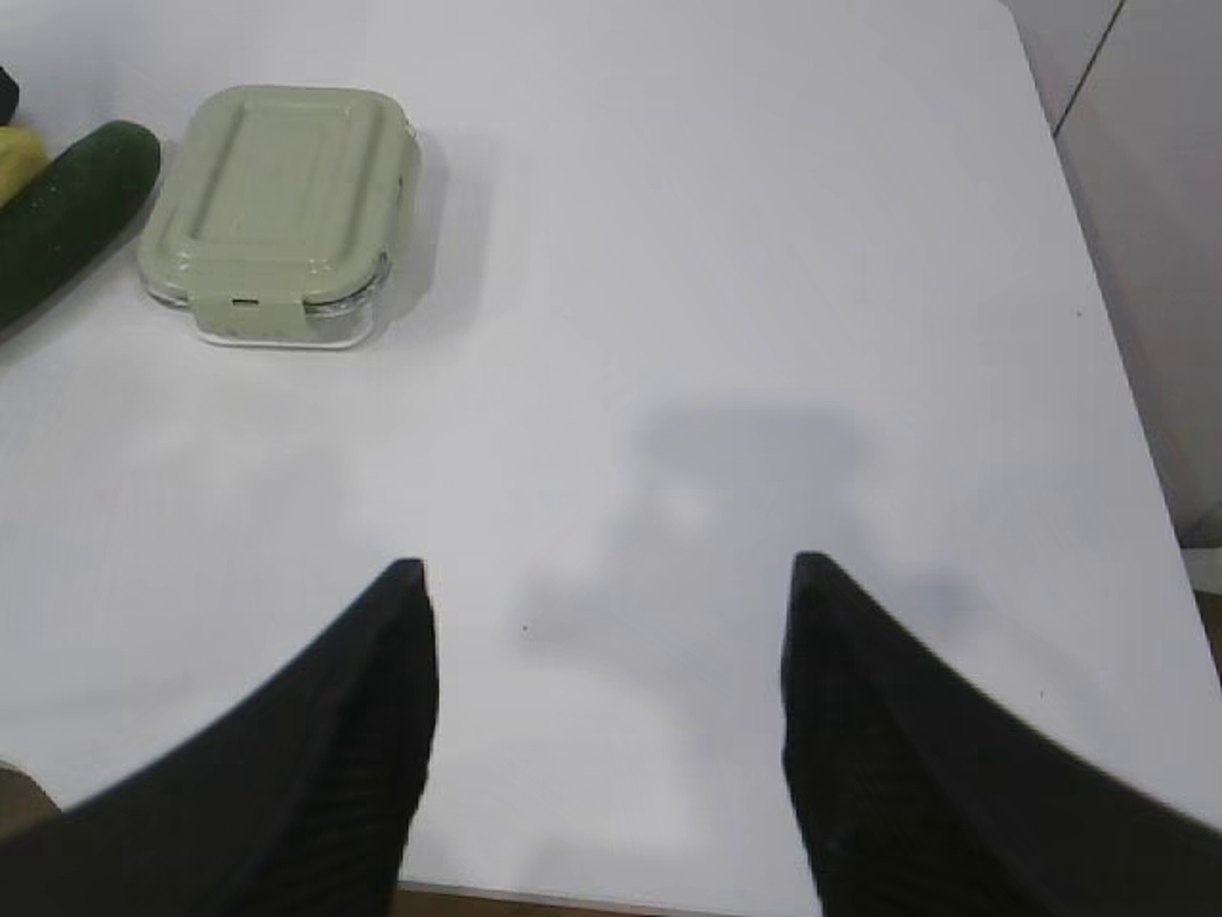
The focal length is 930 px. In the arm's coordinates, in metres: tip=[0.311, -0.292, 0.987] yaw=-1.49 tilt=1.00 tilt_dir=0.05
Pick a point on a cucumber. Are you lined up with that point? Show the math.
Cucumber: at (86, 195)
Spot straight below the gripper: (570, 878)
Error right in the picture ~ -0.224 m
Error up in the picture ~ 0.286 m
Picture right, in the arm's axes = (cos(yaw), sin(yaw)) = (cos(-1.49), sin(-1.49)) = (0.081, -0.997)
Picture up, in the arm's axes = (-sin(yaw), cos(yaw)) = (0.997, 0.081)
Move = error right * picture right + error up * picture up = -0.224 * (0.081, -0.997) + 0.286 * (0.997, 0.081) = (0.267, 0.246) m
Goal = tip + move = (0.311, -0.292) + (0.267, 0.246) = (0.578, -0.046) m
Length of the move = sqrt(0.267**2 + 0.246**2) = 0.363 m
Lined up (within 0.02 m)? 0.363 >= 0.02, so no
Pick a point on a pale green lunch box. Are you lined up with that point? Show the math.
Pale green lunch box: at (277, 228)
Spot straight below the gripper: (570, 878)
Error right in the picture ~ -0.124 m
Error up in the picture ~ 0.241 m
Picture right, in the arm's axes = (cos(yaw), sin(yaw)) = (cos(-1.49), sin(-1.49)) = (0.081, -0.997)
Picture up, in the arm's axes = (-sin(yaw), cos(yaw)) = (0.997, 0.081)
Move = error right * picture right + error up * picture up = -0.124 * (0.081, -0.997) + 0.241 * (0.997, 0.081) = (0.230, 0.143) m
Goal = tip + move = (0.311, -0.292) + (0.230, 0.143) = (0.541, -0.149) m
Length of the move = sqrt(0.230**2 + 0.143**2) = 0.271 m
Lined up (within 0.02 m)? 0.271 >= 0.02, so no
